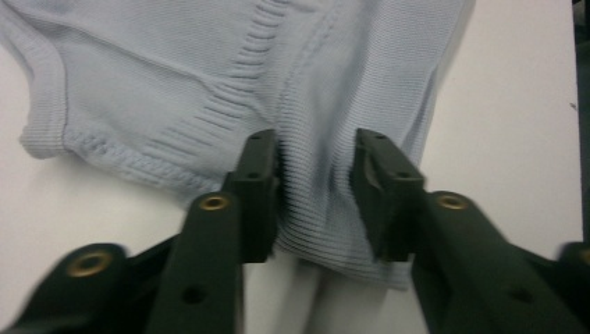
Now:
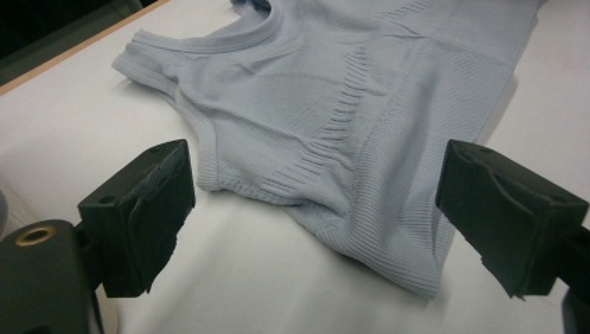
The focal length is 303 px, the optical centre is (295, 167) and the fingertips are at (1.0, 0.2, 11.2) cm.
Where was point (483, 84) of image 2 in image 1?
out of view
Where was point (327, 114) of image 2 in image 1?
[238, 40]
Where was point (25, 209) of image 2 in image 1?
out of view
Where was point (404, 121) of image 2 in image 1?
[340, 50]
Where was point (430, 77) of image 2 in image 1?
out of view
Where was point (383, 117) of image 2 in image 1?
[312, 44]
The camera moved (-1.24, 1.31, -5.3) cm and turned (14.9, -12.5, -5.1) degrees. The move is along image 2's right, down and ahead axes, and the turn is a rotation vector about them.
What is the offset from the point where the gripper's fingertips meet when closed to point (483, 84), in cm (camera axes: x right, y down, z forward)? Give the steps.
In image 1: out of view, so can't triangulate
Depth by eye ~ 20.2 cm
Right of the camera ~ 12.7 cm
Down from the camera ~ -5.6 cm
Offset = (right, down, depth) - fingertips = (12.7, -5.6, 20.2) - (1.0, 0.2, 11.2) = (11.7, -5.8, 9.0) cm
Between the fingers? no
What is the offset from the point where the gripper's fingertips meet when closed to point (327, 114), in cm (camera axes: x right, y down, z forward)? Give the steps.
In image 1: (238, 40)
Lens distortion: small
Corrected for the turn = (238, 40) rotated by (-14.9, 12.5, 5.1) degrees = (314, 125)
Disparity in x = 314 - 327 = -13 px
Pixels from centre = 314 - 295 = 19 px
Depth = (focal length * move right - pixels from centre * move ahead) / disparity = (303 * (-1.24) - 19 * (-5.3)) / (-13) = (-375.72 - (-100.7)) / (-13) = -275.02 / (-13) = 21.2 cm
Right of the camera = (x - centre x) * depth / focal length = (327 - 295) * 21.2 / 303 = 2.2 cm
Down from the camera = (y - centre y) * depth / focal length = (114 - 167) * 21.2 / 303 = -3.7 cm
Offset = (right, down, depth) - fingertips = (2.2, -3.7, 21.2) - (1.0, 0.2, 11.2) = (1.2, -3.9, 10.0) cm
Between the fingers? no
